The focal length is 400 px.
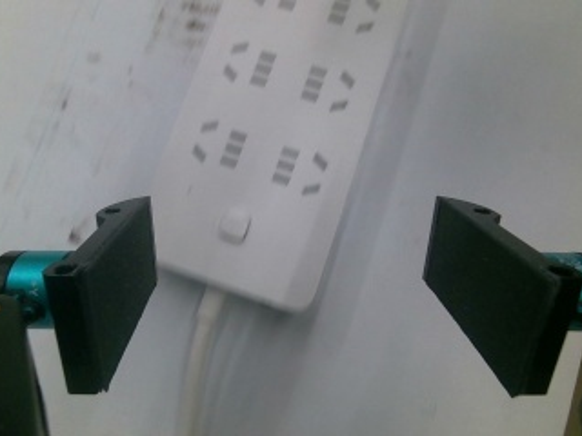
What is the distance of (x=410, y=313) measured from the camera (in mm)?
198

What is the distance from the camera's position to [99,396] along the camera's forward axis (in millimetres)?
183

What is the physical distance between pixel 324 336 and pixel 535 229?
0.119m

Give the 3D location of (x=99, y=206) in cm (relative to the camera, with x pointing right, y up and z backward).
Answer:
(-10.2, 0.6, -20.0)

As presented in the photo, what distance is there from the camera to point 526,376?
79 millimetres

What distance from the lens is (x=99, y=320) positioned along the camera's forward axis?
73 millimetres

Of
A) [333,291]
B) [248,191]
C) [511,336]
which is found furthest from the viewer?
[333,291]

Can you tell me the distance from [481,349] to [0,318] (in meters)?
0.095

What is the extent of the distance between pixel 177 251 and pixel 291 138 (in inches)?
2.84

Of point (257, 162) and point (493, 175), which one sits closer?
point (257, 162)

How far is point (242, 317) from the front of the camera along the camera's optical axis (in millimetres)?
193

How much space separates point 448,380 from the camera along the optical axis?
0.635ft

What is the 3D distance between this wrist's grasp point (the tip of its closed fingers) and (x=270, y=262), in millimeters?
59

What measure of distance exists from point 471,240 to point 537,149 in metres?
0.154

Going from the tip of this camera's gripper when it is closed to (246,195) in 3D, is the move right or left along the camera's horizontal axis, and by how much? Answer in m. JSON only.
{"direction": "left", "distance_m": 0.020}

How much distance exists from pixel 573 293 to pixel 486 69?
18.3 cm

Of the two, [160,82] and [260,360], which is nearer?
[260,360]

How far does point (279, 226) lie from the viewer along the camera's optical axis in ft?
0.567

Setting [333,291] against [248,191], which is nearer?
[248,191]

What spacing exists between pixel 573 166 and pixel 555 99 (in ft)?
0.122

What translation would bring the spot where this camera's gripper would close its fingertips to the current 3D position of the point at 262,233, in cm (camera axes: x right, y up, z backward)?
(-1.3, 0.0, -5.9)

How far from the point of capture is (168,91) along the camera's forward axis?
212 millimetres

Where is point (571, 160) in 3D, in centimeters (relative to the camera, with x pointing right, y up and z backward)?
(14.3, 2.9, -21.5)

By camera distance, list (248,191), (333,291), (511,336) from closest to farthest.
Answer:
(511,336), (248,191), (333,291)

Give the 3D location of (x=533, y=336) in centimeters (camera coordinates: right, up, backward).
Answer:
(4.5, -2.2, -7.7)

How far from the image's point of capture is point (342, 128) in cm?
18.2

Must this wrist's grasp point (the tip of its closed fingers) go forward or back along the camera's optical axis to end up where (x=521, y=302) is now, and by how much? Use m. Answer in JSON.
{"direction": "back", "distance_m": 0.034}
